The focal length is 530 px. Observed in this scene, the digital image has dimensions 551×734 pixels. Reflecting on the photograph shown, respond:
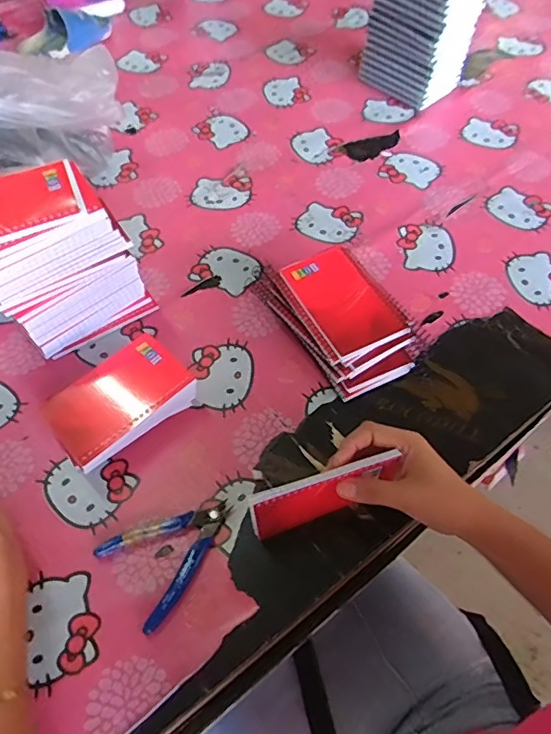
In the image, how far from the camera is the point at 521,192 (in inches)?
30.00

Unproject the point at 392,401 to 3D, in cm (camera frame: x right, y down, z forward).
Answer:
(12.5, 3.7, 56.5)

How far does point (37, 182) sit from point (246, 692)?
1.630 feet

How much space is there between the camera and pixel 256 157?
2.614ft

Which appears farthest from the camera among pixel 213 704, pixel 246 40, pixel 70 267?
pixel 246 40

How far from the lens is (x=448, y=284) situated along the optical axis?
0.661 metres

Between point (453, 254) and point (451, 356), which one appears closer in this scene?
point (451, 356)

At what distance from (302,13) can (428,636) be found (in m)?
1.129

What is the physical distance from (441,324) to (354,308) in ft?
0.461

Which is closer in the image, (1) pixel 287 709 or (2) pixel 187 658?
(2) pixel 187 658

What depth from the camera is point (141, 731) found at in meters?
0.415

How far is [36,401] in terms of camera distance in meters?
0.571

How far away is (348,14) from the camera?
1042mm

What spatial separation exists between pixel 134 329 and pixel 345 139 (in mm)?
464

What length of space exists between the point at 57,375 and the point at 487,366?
483mm

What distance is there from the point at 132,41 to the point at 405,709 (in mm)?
1148

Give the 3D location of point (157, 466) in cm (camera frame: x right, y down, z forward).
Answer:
(-11.9, 10.0, 53.0)

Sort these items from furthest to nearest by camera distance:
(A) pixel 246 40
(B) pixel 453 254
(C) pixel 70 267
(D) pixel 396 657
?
(A) pixel 246 40 → (B) pixel 453 254 → (D) pixel 396 657 → (C) pixel 70 267

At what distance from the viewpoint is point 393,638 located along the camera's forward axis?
60.2 centimetres

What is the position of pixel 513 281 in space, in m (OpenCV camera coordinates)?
(0.303, -0.109, 0.672)

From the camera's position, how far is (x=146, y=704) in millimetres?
421

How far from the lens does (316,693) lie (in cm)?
56.9

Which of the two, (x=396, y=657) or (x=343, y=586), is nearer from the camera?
(x=343, y=586)
